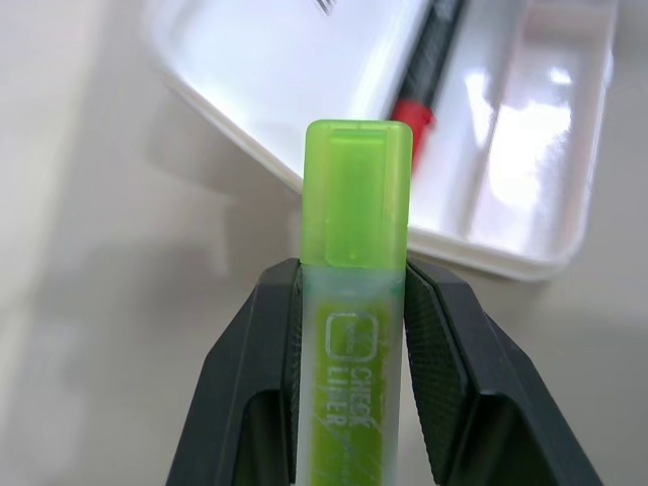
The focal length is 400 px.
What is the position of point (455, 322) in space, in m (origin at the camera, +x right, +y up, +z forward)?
(0.022, -0.013, 0.068)

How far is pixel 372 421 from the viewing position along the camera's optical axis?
8.7 cm

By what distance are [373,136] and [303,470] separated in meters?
0.077

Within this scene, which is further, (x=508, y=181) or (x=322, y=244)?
(x=508, y=181)

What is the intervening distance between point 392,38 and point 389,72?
0.61 inches

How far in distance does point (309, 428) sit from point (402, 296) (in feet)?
0.119

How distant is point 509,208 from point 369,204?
0.315 feet

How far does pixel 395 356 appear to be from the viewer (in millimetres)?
89

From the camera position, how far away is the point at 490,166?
16.9cm

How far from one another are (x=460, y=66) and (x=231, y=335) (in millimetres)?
178

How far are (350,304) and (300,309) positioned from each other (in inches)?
0.46

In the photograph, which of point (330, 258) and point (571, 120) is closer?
point (330, 258)

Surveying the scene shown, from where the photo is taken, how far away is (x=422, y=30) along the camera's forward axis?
0.601ft

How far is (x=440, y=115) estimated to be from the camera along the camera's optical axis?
7.17 inches

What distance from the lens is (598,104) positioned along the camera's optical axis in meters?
0.174

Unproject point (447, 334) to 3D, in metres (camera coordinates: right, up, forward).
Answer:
(0.021, -0.015, 0.066)

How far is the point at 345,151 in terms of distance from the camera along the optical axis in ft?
0.298

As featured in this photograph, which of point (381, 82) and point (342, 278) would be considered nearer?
point (342, 278)

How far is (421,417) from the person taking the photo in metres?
0.079

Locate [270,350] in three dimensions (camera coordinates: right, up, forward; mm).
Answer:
(-8, -17, 64)

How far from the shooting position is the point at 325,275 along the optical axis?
0.091m
